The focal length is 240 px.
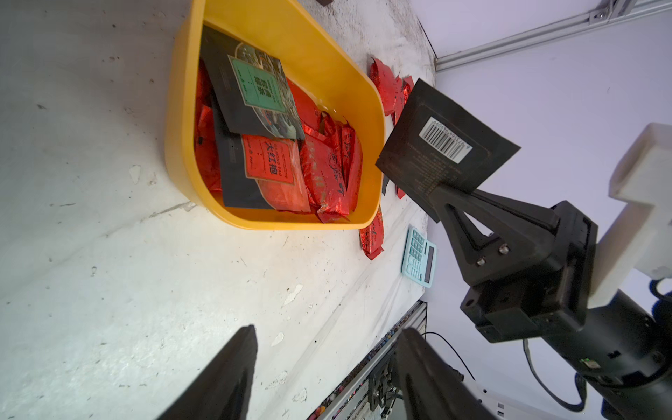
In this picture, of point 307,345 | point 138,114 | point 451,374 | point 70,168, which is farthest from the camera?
point 307,345

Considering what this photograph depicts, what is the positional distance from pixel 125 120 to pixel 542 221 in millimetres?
291

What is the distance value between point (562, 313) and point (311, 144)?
21.6 centimetres

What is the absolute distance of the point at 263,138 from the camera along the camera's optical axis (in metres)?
0.186

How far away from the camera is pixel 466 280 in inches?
7.59

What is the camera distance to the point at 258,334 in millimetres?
247

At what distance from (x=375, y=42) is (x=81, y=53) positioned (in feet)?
1.352

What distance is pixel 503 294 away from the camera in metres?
0.168

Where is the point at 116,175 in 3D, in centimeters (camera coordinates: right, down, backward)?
(-13.8, -1.9, -15.2)

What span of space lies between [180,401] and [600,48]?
927mm

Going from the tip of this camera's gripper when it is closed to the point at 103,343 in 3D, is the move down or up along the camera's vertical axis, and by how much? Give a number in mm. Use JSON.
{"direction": "down", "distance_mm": 32}

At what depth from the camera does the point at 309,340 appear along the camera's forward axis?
1.030ft

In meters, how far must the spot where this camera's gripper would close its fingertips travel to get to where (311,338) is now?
0.251

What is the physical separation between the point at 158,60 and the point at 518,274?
28.9 centimetres

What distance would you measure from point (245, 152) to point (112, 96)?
85mm

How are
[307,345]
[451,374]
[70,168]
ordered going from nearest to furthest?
[451,374]
[70,168]
[307,345]

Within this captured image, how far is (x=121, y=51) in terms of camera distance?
15.1 cm

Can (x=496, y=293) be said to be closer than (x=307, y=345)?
Yes

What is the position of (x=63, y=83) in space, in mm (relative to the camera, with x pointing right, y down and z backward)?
(-150, -65, -132)

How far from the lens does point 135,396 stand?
16.5cm

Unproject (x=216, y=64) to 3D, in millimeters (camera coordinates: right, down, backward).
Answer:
(-78, -93, -163)

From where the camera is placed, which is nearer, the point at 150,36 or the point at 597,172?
the point at 150,36

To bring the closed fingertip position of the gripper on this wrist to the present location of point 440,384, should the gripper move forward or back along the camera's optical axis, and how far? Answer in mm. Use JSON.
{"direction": "back", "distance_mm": 30}

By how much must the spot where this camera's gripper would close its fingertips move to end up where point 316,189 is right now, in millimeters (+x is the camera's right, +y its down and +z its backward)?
(-13, -66, -128)

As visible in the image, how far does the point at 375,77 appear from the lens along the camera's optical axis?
0.398 meters

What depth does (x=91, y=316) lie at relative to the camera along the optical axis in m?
0.146

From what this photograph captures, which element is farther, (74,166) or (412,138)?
(412,138)
